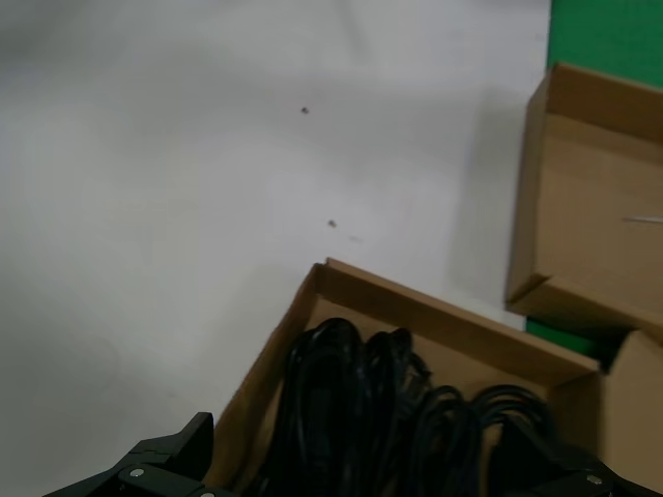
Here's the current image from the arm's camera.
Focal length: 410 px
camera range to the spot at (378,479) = 8 in
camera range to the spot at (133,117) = 15 in
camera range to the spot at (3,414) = 10 in
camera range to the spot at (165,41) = 17 in
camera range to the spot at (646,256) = 13 in
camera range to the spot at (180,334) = 11 in
